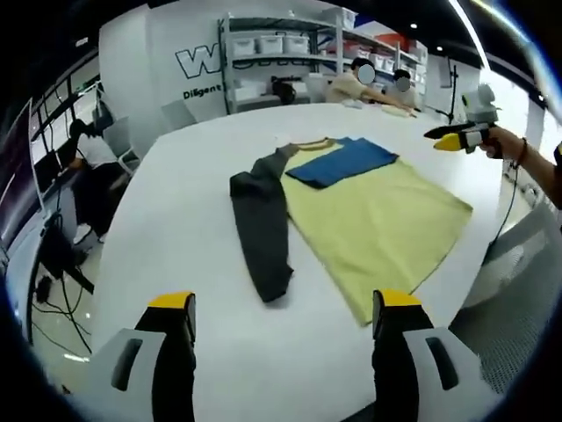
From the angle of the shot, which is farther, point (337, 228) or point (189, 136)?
point (189, 136)

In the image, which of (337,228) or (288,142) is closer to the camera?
(337,228)

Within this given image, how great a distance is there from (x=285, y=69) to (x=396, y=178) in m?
2.780

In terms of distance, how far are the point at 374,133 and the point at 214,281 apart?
0.684 meters

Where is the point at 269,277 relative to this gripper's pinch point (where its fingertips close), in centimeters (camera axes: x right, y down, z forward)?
(-1.5, 2.1, 6.9)

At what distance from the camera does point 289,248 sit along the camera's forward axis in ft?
0.764

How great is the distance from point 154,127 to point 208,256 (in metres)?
2.366

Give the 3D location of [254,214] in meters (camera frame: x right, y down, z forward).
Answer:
(-0.047, 0.005, 0.278)

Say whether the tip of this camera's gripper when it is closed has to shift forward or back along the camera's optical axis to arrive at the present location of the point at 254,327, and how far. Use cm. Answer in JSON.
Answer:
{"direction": "forward", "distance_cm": 3.3}

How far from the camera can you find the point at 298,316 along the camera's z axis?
166mm

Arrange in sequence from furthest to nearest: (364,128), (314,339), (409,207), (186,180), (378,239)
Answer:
(364,128), (186,180), (409,207), (378,239), (314,339)

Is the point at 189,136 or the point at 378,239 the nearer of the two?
the point at 378,239

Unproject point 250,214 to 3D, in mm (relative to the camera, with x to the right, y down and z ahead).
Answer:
(-52, 5, 279)

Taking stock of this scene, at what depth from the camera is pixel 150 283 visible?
0.621ft

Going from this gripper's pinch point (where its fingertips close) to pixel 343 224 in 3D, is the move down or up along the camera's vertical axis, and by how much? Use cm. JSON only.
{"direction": "up", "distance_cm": 3.1}

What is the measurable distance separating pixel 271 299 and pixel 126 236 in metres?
0.300

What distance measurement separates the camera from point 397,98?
174.0cm

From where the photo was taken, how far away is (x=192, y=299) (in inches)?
3.68

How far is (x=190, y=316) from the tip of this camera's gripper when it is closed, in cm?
6.6

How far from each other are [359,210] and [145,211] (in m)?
0.408

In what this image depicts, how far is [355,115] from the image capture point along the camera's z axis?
2.680ft

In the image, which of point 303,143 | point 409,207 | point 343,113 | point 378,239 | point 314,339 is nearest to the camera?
point 314,339

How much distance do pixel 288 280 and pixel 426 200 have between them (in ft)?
1.001

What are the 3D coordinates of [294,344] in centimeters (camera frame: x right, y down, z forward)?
(0.9, 12.5, 14.3)

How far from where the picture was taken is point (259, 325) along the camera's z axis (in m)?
0.159

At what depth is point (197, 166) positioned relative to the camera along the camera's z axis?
433mm

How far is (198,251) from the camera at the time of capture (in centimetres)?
23.3
